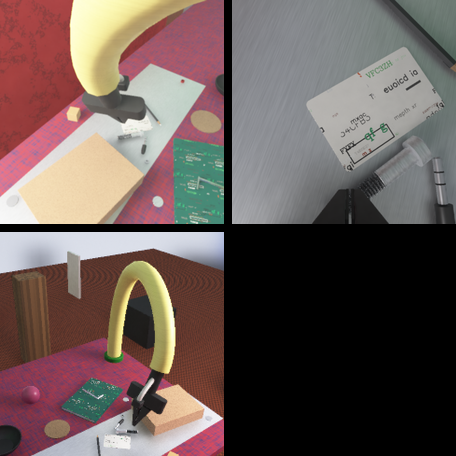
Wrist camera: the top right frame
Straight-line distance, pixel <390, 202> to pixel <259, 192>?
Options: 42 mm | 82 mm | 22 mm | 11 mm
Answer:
82 mm
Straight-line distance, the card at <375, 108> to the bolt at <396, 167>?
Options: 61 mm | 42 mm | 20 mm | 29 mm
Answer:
42 mm
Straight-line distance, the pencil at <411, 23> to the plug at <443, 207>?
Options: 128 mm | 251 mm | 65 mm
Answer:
128 mm
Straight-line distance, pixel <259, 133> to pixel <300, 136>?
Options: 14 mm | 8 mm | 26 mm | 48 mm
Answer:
26 mm
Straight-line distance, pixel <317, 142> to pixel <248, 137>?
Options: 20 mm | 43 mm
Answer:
43 mm
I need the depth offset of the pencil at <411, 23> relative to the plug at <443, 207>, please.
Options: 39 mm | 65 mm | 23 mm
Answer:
23 mm
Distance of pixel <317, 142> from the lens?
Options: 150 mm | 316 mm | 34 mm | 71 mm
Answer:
150 mm
